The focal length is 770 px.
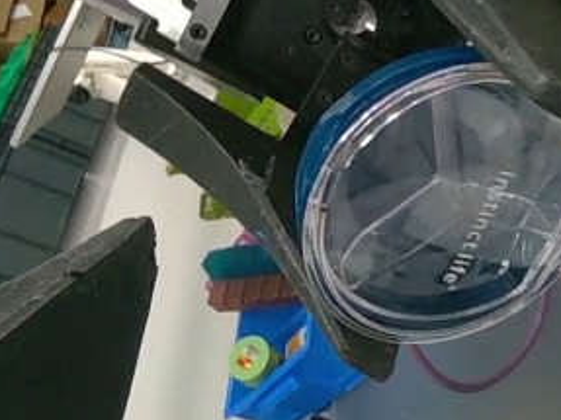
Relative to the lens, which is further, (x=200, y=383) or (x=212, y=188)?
(x=200, y=383)

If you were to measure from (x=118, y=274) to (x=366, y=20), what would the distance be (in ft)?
0.423

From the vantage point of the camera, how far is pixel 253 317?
0.946 metres

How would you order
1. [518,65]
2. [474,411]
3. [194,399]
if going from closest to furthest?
[518,65] < [474,411] < [194,399]

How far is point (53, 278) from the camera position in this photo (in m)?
0.113

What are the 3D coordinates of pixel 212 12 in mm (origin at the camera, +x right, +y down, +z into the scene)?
(-21, -62, 239)

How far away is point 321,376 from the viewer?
31.71 inches

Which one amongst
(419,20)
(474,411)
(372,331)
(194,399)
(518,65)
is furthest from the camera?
(194,399)

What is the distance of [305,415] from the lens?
88.1 centimetres

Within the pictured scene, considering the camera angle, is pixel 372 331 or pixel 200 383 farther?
pixel 200 383

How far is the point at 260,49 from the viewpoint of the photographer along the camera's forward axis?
0.252m

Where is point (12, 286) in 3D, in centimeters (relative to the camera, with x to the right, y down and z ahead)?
(-3.6, 1.0, 11.2)

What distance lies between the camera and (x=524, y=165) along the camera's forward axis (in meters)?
0.165

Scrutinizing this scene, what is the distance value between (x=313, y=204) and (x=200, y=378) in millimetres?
1581

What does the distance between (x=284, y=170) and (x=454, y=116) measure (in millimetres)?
76

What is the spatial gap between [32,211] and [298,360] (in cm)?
193.8

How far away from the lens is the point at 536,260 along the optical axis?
0.175 m

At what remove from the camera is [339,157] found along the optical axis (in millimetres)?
164

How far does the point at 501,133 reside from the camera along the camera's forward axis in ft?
0.531

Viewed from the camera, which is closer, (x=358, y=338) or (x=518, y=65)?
(x=518, y=65)

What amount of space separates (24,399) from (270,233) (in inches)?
4.43

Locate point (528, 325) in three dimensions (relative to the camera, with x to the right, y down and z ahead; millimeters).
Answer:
(201, 93, 614)
